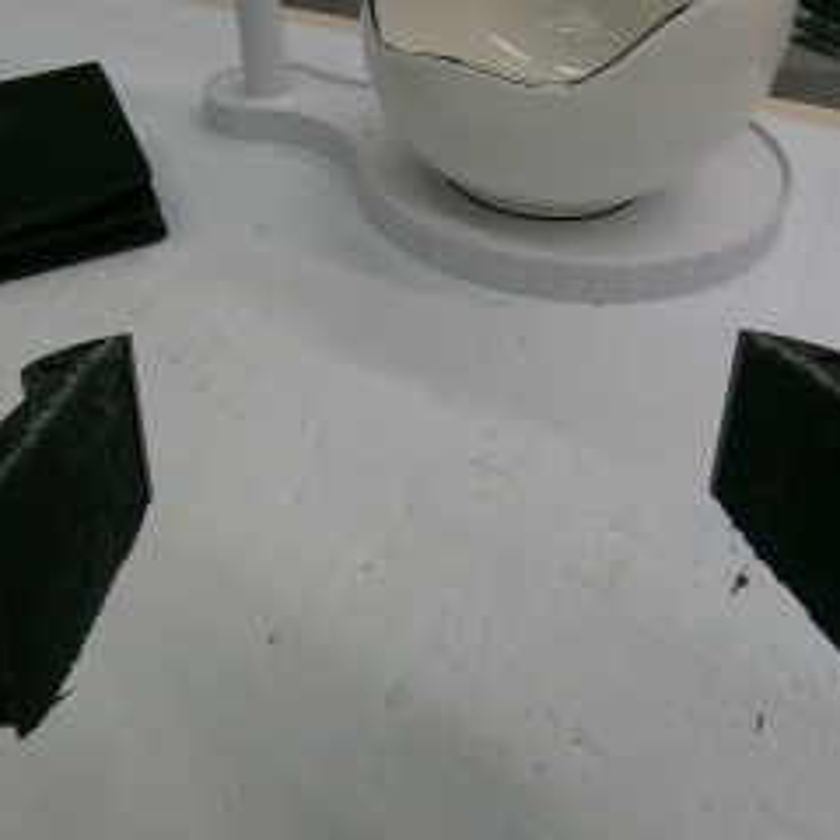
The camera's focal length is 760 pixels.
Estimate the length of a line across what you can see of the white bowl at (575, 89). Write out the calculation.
Actual size ≈ 11.2 cm
Edges: (383, 108), (754, 108)
Size in pixels = 754 - 383 = 371 px
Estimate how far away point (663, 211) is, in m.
0.268
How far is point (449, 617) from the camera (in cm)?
17.0
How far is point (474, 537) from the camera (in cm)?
18.5
